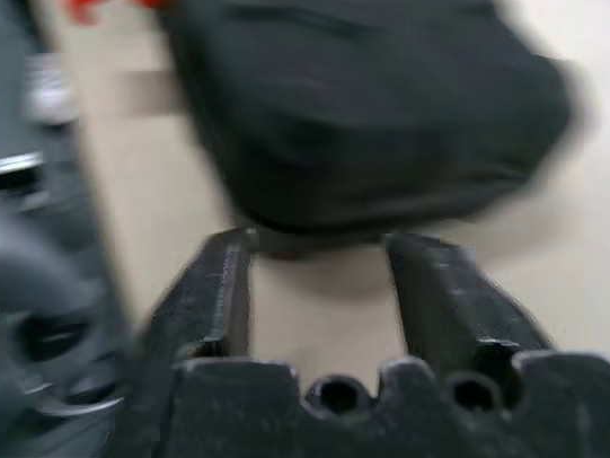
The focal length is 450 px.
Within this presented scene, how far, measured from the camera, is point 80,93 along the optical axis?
0.640 ft

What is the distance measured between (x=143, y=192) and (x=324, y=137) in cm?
8.5

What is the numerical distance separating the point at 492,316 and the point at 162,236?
129 millimetres

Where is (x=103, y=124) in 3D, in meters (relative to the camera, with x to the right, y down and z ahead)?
(-0.086, -0.045, 0.189)

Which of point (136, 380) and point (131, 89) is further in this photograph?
point (131, 89)

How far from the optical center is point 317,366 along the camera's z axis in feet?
0.50

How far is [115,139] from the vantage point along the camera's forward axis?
0.612 feet

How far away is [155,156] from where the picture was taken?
186 millimetres

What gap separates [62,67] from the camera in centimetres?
20.1

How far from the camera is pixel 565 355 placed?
6.4 centimetres

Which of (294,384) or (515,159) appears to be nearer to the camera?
(294,384)

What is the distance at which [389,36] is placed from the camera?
0.524 ft

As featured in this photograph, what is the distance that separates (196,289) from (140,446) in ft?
0.08

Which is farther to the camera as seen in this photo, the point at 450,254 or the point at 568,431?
the point at 450,254

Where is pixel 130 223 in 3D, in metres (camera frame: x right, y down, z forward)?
(-0.067, -0.002, 0.169)

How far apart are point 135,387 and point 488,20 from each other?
0.18 meters

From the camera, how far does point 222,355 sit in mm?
70
